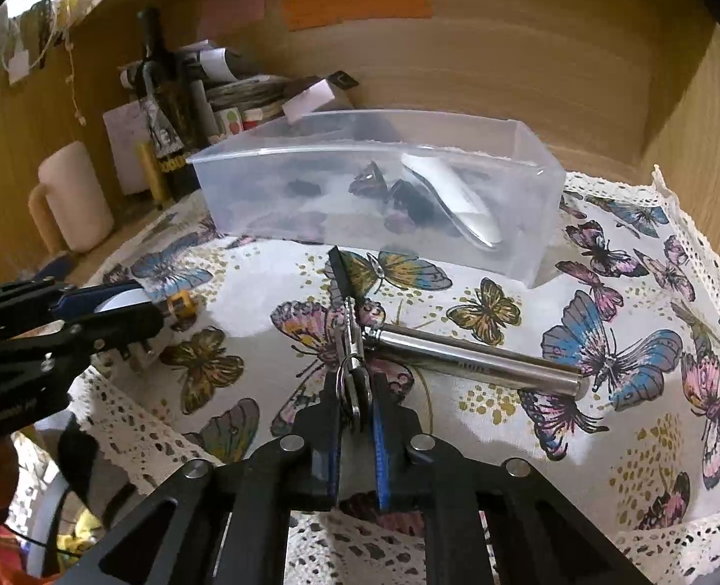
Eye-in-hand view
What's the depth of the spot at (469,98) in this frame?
From the lens, the spot at (469,98) is about 33.4 cm away.
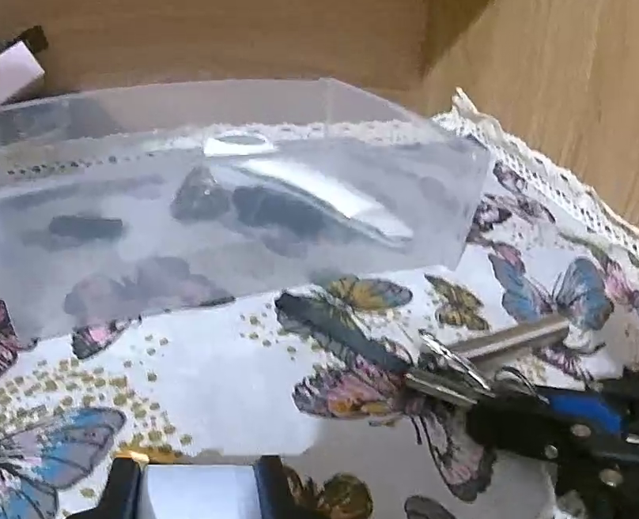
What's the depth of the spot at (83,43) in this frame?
From the lens, the spot at (83,43) is about 36.2 cm away.
